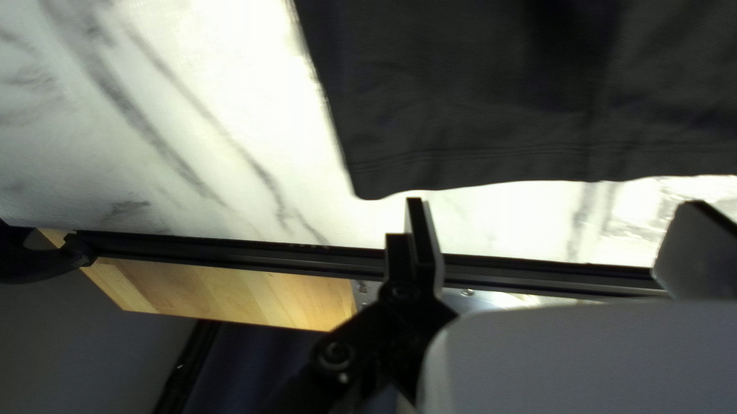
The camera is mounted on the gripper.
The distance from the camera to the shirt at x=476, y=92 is 7.5 in.
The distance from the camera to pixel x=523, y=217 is 10.1 in.
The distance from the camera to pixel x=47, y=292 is 16.9 in.
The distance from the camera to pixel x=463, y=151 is 8.5 in.
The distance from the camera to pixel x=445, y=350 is 3.0 in.
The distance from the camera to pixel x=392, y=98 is 7.8 in.
